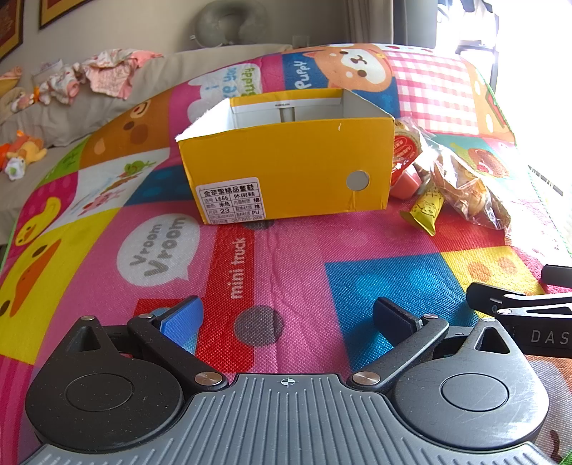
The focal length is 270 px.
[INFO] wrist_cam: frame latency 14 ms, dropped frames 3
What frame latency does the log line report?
The log line reports a frame latency of 14 ms.
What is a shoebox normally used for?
A shoebox is normally used for packing and storing a pair of shoes.
Please give distance of the open yellow shoebox located at (286, 167) from the spot located at (462, 186). Measure in cm.
about 15.9 cm
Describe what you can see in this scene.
An open cardboard box and some wrapped items sit on a brightly coloured patchwork-style cloth printed with cartoon faces and words. A black and grey gripper is in the foreground, with another dark device at the right edge. Behind them are a pale covered surface with some fabric on it and a wall with part of a picture frame.
From where the camera stands, is pixel (308, 364) or the open yellow shoebox located at (286, 167) closer?
pixel (308, 364)
Checking: how far is pixel (108, 296) from my camera right now in cm?
about 15.0 cm
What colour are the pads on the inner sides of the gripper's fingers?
The pads on the gripper's fingers are blue.
